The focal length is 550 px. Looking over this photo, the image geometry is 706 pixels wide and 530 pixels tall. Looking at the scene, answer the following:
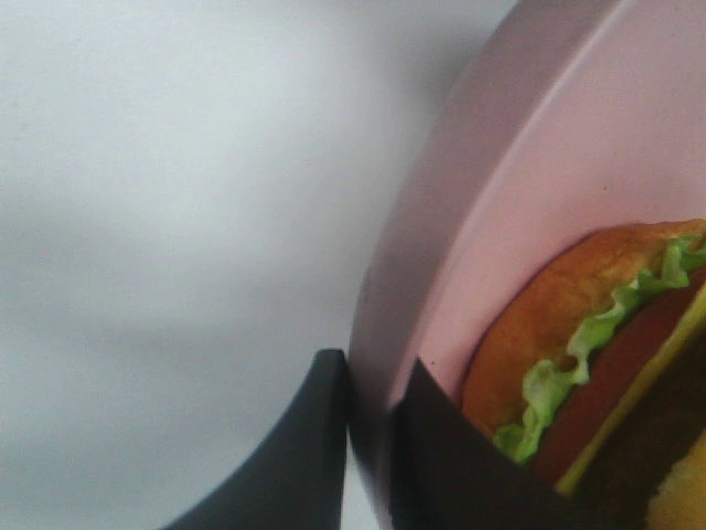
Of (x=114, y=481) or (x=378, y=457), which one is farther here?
(x=114, y=481)

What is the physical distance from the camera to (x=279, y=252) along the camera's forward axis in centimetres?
20.2

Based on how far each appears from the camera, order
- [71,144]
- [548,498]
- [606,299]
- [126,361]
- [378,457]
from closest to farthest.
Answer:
[548,498] → [378,457] → [606,299] → [71,144] → [126,361]

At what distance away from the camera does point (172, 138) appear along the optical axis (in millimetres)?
172

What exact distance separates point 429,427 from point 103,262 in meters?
0.128

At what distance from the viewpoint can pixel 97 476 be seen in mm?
193

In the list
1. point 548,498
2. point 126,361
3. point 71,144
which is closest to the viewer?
point 548,498

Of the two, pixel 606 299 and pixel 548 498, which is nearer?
pixel 548 498

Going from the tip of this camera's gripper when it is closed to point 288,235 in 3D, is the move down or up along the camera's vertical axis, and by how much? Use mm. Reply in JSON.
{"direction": "up", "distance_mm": 35}

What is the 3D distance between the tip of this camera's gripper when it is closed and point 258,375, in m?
0.102

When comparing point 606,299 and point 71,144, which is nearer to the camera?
point 606,299

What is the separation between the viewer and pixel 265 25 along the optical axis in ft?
0.576

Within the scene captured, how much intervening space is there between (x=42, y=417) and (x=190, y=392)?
0.152 ft

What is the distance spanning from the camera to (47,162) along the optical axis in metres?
0.158

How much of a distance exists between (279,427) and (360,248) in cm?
13.7

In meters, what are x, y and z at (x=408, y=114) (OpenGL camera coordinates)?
(0.021, 0.050, -0.211)

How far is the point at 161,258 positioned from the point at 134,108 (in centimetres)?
4.8

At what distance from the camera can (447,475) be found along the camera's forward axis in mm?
72

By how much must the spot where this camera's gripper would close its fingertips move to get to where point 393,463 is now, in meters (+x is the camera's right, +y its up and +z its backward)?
(0.006, -0.005, 0.028)

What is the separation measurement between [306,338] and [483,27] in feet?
0.461

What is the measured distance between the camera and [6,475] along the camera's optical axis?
177 millimetres

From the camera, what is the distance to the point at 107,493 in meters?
0.197

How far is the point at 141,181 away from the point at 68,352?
5.9 centimetres

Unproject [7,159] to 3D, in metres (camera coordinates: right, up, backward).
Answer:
(-0.095, 0.023, -0.153)

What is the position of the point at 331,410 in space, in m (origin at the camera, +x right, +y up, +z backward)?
(-0.004, -0.027, -0.091)

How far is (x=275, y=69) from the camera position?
0.594 feet

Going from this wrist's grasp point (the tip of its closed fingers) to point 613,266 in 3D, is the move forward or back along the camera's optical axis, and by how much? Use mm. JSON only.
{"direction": "forward", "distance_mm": 20}
